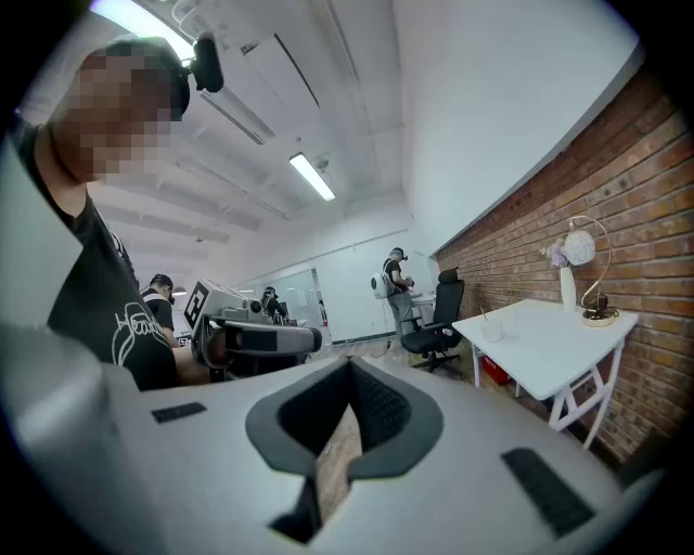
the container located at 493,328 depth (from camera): 0.55 meters
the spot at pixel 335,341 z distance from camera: 3.82 meters
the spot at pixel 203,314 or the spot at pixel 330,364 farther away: the spot at pixel 203,314
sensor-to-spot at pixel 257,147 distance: 1.85 meters
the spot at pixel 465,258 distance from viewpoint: 1.74 meters
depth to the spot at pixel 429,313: 3.10 meters
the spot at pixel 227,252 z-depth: 4.64 meters
